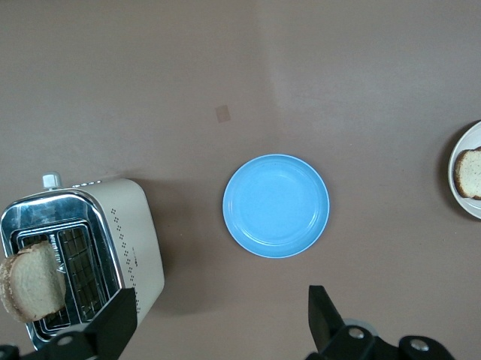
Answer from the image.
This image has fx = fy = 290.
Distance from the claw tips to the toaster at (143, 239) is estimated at 38 centimetres.
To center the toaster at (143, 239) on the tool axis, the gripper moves 16 centimetres left and 7 centimetres down.
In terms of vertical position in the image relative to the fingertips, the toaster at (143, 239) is further up.
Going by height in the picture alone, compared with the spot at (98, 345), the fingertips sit higher.
